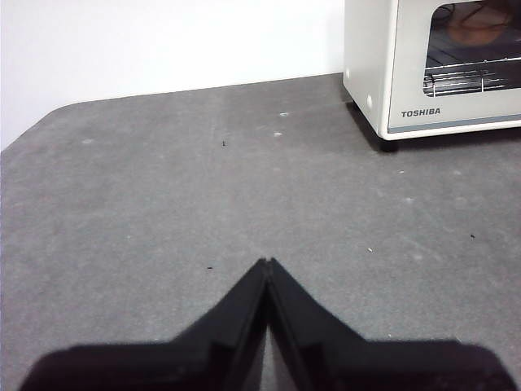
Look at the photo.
the oven at [432, 66] lateral side:
right
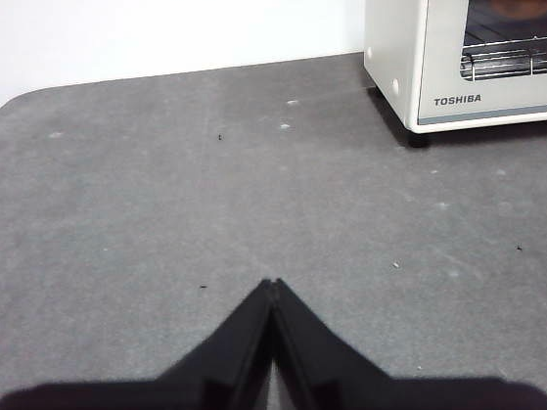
the oven at [395, 38] lateral side:
right
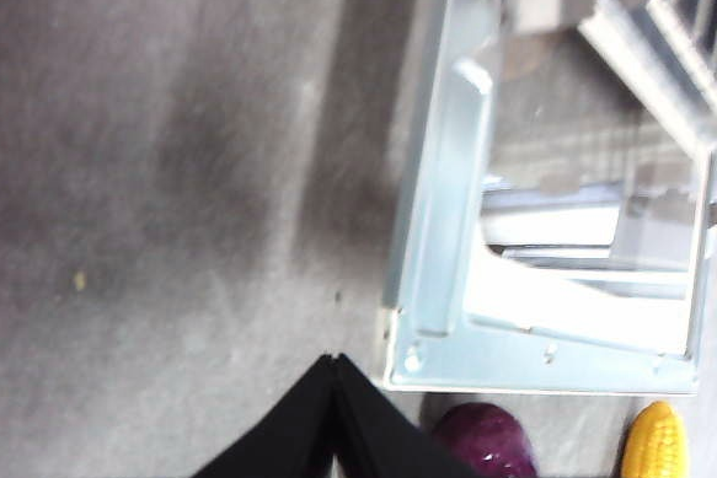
the purple eggplant lateral side:
right
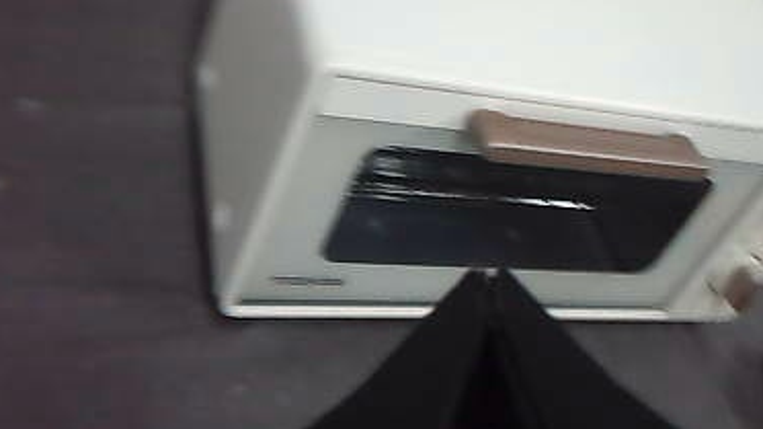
the oven lateral side:
right
